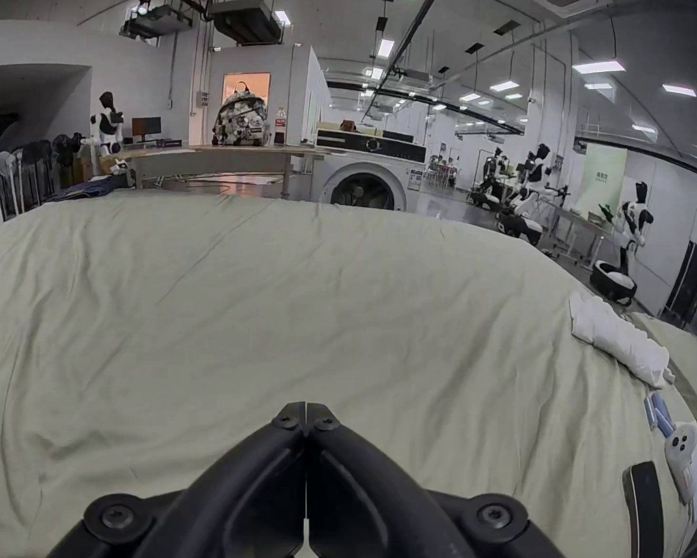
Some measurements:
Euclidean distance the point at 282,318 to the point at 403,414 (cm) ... 18.3
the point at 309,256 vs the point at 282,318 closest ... point at 282,318
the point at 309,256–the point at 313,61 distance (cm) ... 695.3
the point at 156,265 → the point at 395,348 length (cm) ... 39.3
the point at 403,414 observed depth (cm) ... 23.8
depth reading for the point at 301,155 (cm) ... 119.3
